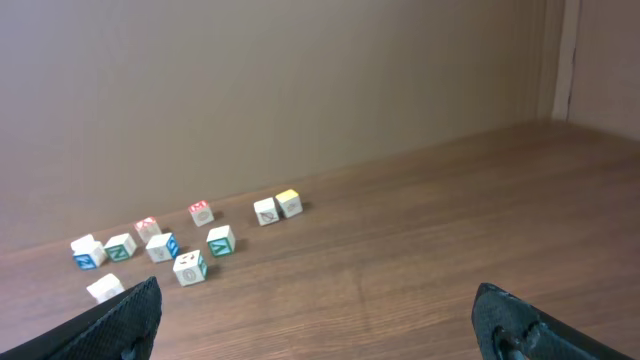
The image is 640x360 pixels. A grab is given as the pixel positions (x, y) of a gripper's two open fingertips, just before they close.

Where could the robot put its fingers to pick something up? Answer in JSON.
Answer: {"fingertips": [[136, 267], [191, 237]]}

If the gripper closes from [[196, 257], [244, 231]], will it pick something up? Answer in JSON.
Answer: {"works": true}

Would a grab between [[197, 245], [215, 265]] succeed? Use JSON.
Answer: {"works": false, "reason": "slips"}

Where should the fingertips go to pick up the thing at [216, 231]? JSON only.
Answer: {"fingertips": [[206, 249], [241, 241]]}

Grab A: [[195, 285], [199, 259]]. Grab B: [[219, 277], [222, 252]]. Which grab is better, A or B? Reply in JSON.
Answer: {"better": "A", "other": "misses"}

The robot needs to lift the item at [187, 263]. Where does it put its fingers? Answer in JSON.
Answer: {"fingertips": [[172, 278], [213, 267]]}

